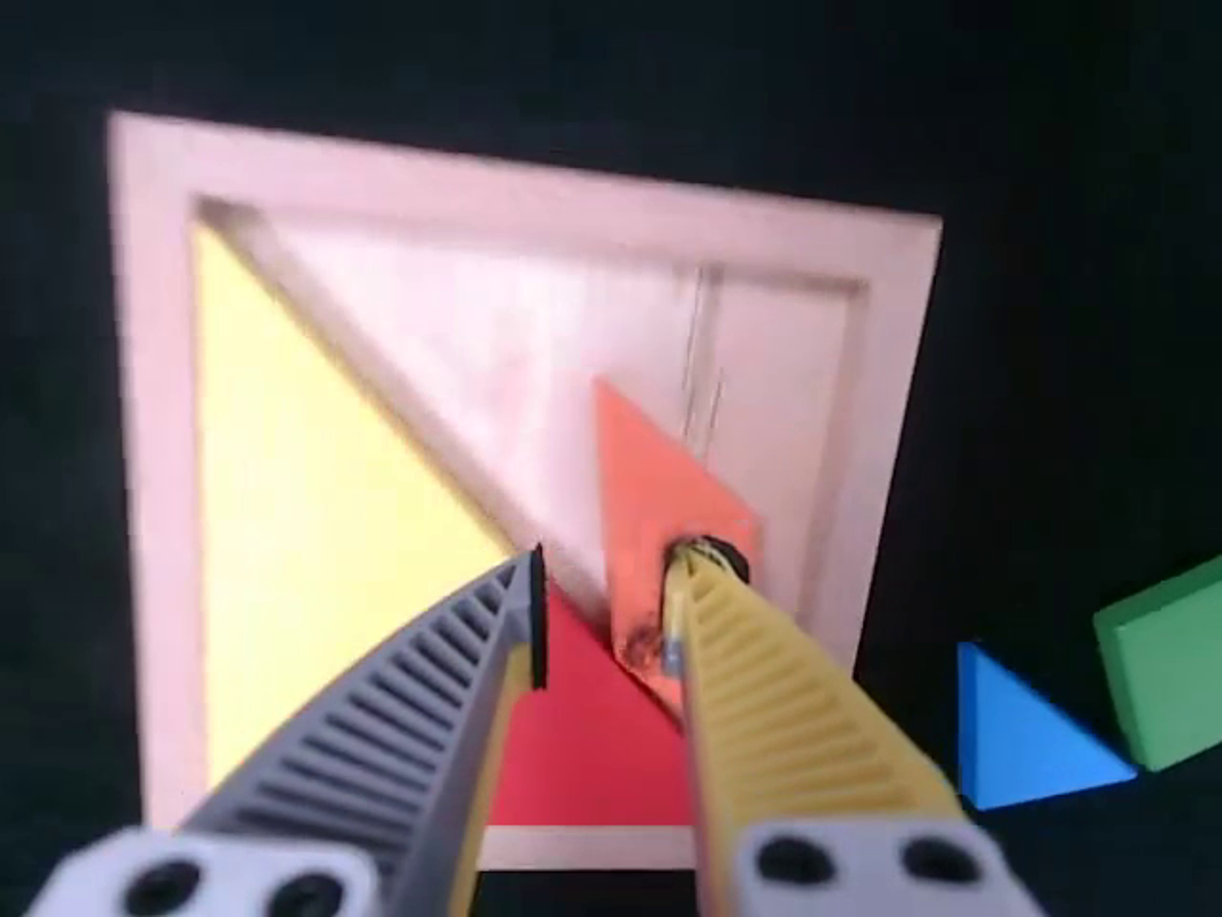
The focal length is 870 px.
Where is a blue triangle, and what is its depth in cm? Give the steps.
Location: (1024, 736)
Opposite edges: (973, 807), (1052, 703)
Apparent size = sqrt((1052 - 973)**2 + (807 - 703)**2) = 131 px
Physical size ~ 2.5 cm
Distance from the camera = focal length * physical size / apparent size = 870 * 2.5 / 131 = 16.6 cm
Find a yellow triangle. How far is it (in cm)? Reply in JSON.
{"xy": [306, 518], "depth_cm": 13.7}
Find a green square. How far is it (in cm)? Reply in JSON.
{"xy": [1165, 660], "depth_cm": 16.3}
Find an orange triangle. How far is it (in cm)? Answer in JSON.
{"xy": [659, 478], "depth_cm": 14.4}
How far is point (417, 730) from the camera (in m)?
0.09
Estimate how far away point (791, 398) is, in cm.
14.2
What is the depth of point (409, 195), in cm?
12.6
